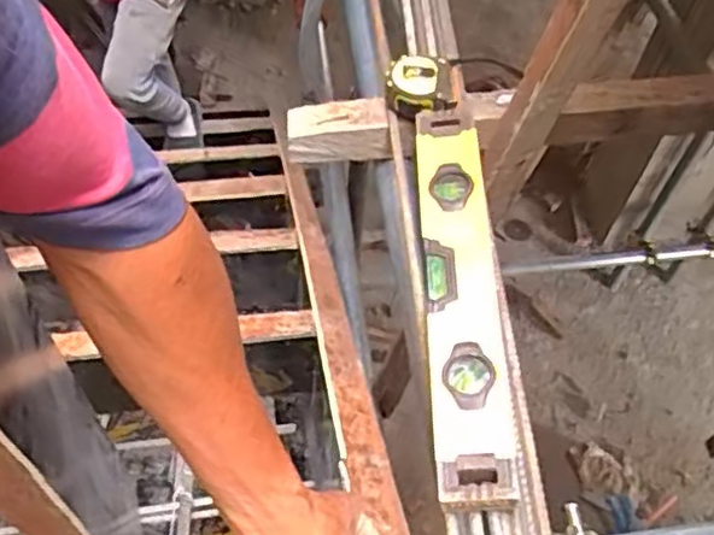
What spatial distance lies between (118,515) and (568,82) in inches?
31.10

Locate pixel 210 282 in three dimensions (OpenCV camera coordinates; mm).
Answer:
(-82, 8, 420)

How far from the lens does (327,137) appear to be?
31.60 inches

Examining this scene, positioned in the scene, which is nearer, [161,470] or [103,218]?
[103,218]

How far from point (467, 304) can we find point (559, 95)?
0.781 feet

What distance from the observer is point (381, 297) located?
2.487 meters

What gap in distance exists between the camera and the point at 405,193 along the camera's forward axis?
0.740 m

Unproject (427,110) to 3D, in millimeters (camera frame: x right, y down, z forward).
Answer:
(72, -161, 770)

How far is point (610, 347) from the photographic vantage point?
2477 mm

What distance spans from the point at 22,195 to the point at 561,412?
218.4 centimetres

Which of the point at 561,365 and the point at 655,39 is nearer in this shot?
the point at 655,39

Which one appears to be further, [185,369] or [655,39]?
[655,39]

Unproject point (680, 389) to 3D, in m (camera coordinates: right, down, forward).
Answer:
(1.049, 0.396, 2.436)

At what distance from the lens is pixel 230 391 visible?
1.473 feet

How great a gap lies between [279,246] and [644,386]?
5.109ft

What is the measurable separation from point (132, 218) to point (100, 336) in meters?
0.089

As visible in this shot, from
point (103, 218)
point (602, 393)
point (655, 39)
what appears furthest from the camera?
point (602, 393)

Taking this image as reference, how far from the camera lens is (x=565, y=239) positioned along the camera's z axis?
272.3 centimetres

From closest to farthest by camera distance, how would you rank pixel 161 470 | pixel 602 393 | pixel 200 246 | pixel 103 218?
pixel 103 218
pixel 200 246
pixel 161 470
pixel 602 393

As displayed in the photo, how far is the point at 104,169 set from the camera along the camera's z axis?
0.355m

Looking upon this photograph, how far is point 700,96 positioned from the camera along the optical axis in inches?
33.32

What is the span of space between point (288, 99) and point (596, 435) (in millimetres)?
1646

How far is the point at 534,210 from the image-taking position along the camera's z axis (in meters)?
2.815
